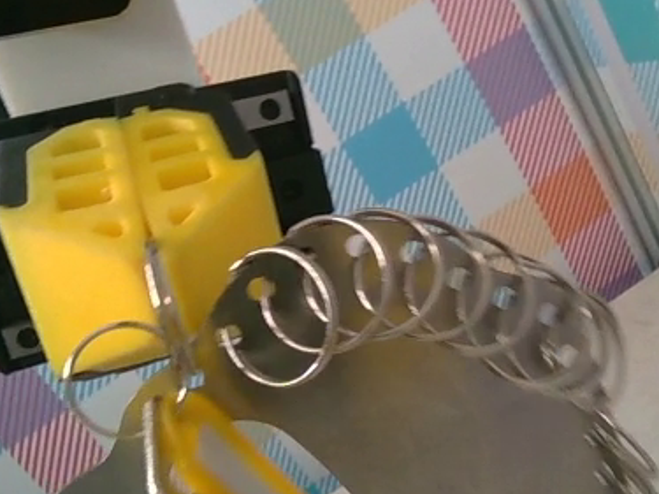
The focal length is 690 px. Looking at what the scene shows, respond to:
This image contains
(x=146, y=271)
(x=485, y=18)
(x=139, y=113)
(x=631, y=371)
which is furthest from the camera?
(x=485, y=18)

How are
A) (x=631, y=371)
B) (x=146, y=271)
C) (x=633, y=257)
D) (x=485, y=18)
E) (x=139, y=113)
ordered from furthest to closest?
(x=633, y=257) > (x=485, y=18) > (x=631, y=371) > (x=139, y=113) > (x=146, y=271)

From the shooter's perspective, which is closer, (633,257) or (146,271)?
(146,271)

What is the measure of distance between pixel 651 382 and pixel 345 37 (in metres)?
0.50

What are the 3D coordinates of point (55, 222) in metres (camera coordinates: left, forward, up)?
(0.047, 0.122, 0.004)

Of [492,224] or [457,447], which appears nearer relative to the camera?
[457,447]

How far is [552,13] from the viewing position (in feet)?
2.64

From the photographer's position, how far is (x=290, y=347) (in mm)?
115

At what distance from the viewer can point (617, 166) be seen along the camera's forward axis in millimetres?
856

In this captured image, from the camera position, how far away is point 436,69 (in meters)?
0.82

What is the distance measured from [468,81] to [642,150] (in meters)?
0.23

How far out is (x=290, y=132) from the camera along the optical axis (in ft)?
0.66

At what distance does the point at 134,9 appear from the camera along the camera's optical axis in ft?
0.57

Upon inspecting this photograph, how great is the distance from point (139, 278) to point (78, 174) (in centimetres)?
4.2

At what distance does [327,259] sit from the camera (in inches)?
4.44

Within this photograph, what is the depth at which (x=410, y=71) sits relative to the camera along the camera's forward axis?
81.3 cm

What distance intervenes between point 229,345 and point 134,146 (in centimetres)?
5.2

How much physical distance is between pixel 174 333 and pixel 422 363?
0.133ft

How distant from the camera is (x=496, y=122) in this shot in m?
0.84

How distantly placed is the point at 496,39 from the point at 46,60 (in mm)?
730

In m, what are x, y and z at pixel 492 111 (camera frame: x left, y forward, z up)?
(-0.199, 0.837, 0.163)

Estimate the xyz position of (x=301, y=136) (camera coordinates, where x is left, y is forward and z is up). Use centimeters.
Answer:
(0.8, 20.3, 3.2)
